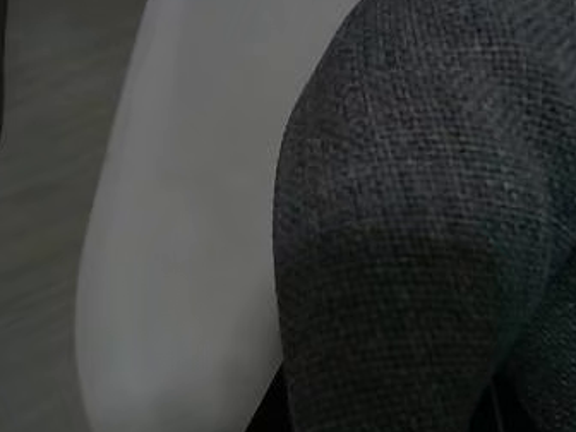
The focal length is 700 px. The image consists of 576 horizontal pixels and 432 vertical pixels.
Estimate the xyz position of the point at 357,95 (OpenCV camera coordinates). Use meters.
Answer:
(0.008, -0.014, 0.079)

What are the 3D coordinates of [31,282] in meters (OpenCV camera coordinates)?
(-0.266, 0.069, 0.741)

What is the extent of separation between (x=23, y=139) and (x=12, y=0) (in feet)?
0.650

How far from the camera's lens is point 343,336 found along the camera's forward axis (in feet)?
0.218

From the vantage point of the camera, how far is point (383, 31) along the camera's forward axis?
3.29 inches

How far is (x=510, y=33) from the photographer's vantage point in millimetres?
79

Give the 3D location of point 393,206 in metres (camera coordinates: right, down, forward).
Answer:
(0.011, -0.001, 0.070)

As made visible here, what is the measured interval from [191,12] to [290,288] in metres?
0.285

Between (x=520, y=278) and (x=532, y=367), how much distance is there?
0.022m

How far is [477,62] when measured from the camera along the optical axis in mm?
78

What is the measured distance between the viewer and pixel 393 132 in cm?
7.4

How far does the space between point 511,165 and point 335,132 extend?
0.064 ft

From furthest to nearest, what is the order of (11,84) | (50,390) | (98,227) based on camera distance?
1. (11,84)
2. (50,390)
3. (98,227)

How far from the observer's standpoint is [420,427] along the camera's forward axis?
64 millimetres

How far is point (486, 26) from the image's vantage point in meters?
0.079

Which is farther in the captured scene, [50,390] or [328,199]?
[50,390]

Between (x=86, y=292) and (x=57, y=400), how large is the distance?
448 millimetres

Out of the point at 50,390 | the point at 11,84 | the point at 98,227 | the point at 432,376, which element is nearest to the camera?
the point at 432,376

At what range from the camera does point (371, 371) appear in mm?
65

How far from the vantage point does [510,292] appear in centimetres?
7.2

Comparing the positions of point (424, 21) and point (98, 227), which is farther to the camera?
point (98, 227)
